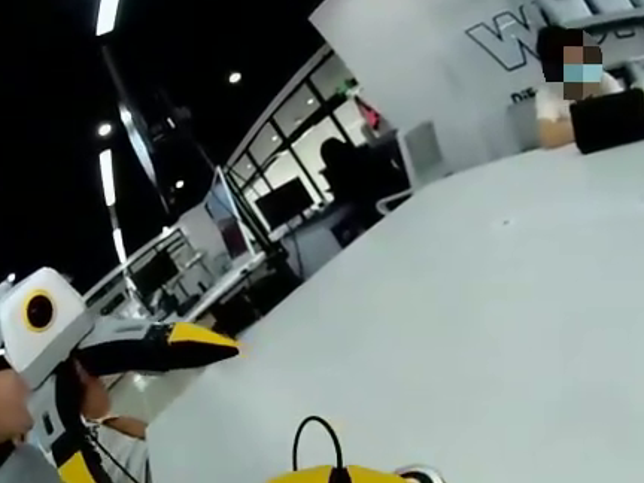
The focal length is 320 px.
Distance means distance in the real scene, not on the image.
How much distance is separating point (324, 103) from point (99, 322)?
12.150ft

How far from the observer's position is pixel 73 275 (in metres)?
3.548

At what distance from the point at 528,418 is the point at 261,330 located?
1.800ft

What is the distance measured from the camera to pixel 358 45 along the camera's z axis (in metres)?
2.289

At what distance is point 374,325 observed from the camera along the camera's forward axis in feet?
1.205

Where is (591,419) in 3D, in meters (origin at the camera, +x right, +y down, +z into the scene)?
(0.152, 0.089, 0.106)

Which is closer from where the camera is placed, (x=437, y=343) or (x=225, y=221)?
(x=437, y=343)

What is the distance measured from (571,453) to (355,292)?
41.7 cm

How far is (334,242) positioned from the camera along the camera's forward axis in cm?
217.0

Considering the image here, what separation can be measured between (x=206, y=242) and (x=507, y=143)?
13.768 ft

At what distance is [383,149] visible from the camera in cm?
229.7

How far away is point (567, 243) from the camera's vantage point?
0.282 meters

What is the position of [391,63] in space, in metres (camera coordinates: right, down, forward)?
(0.516, -1.469, 2.220)

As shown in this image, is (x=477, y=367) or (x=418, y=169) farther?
(x=418, y=169)

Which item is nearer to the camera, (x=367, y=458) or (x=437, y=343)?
(x=367, y=458)

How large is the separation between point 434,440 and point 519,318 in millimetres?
133

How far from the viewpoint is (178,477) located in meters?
0.268

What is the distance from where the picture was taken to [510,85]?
1841 millimetres

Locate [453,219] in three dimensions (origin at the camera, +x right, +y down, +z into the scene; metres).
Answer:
(0.254, -0.050, 0.580)

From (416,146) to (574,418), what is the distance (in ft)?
5.793

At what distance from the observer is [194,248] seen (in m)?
4.594

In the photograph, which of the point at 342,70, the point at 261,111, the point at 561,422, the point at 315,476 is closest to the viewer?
the point at 315,476

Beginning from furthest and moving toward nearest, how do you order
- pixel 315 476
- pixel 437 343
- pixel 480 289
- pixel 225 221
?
pixel 225 221
pixel 480 289
pixel 437 343
pixel 315 476
